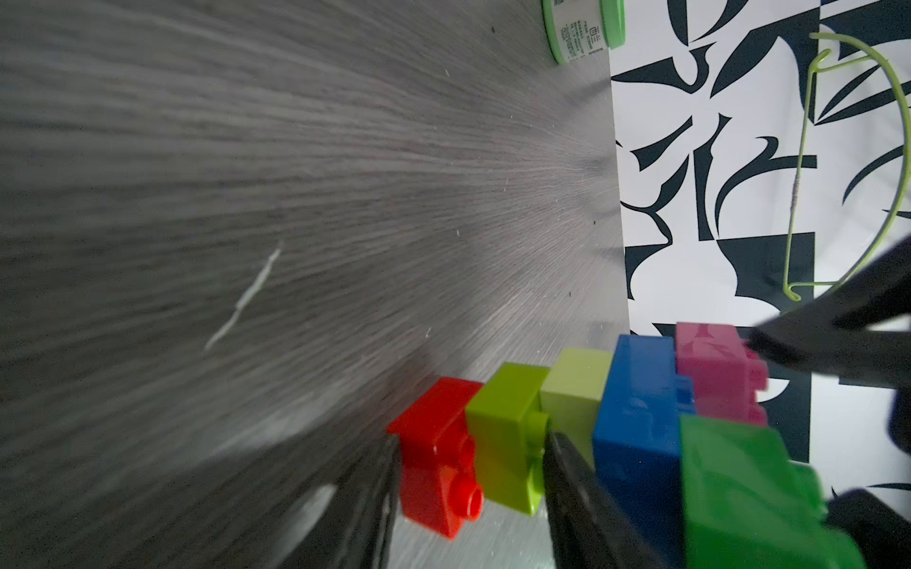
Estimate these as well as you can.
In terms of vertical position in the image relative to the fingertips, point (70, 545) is further down.
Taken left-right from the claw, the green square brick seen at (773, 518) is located 53 mm right.
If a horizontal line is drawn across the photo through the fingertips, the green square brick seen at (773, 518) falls below it.
